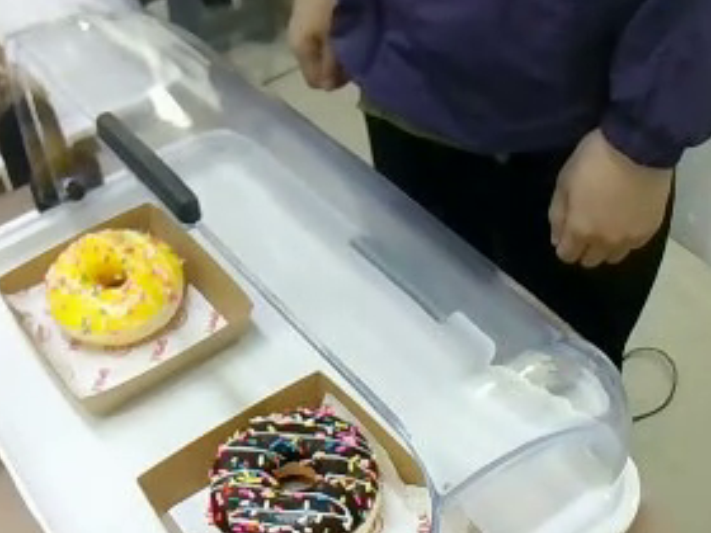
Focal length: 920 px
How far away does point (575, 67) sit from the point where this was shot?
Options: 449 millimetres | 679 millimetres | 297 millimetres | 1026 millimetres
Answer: 679 millimetres
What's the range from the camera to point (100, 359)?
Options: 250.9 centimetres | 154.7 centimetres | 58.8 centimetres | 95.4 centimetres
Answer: 58.8 centimetres
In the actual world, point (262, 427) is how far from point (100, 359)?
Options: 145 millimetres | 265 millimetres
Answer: 145 millimetres
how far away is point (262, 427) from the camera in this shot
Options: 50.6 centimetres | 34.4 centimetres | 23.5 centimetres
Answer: 50.6 centimetres
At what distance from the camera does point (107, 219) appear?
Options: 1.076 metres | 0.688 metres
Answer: 0.688 metres
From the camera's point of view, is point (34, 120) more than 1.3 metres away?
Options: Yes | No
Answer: No
